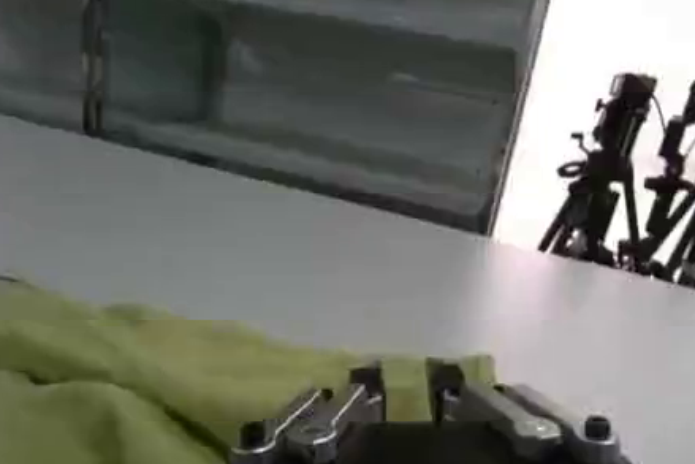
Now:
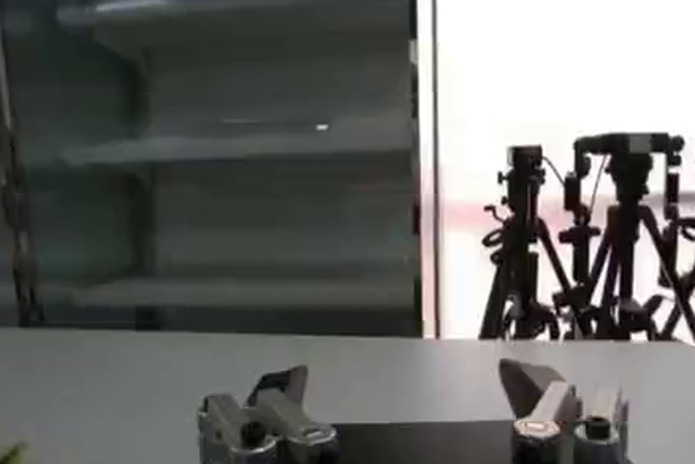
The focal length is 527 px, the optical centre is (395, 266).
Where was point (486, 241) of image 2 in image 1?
[562, 171]
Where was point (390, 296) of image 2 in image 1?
[459, 202]
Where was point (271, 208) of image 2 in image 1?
[347, 85]
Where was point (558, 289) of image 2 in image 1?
[625, 236]
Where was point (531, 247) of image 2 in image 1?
[613, 186]
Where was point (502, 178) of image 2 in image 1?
[601, 106]
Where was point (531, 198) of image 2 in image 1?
[631, 133]
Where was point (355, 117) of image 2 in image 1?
[457, 6]
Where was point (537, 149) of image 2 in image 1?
[652, 82]
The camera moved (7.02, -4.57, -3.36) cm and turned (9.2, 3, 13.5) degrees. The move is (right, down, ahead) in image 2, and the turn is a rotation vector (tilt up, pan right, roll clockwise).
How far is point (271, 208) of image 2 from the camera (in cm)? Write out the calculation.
Same point in image 1: (347, 85)
Lens distortion: small
Corrected for the turn = (347, 85) rotated by (-9.2, -3, -13.5) degrees = (292, 192)
Parallax in x = 292 - 271 = 21 px
Pixels from centre = 292 - 395 = -103 px
Depth = (focal length * move right - pixels from centre * move ahead) / parallax = (527 * 7.02 - (-103) * (-3.36)) / 21 = (3699.54 - 346.08) / 21 = 3353.46 / 21 = 159.7 cm
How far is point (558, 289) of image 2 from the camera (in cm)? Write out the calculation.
Same point in image 1: (625, 236)
Lens distortion: small
Corrected for the turn = (625, 236) rotated by (-9.2, -3, -13.5) degrees = (589, 271)
Parallax in x = 589 - 558 = 31 px
Pixels from centre = 589 - 395 = 194 px
Depth = (focal length * move right - pixels from centre * move ahead) / parallax = (527 * 7.02 - 194 * (-3.36)) / 31 = (3699.54 - (-651.84)) / 31 = 4351.38 / 31 = 140.4 cm
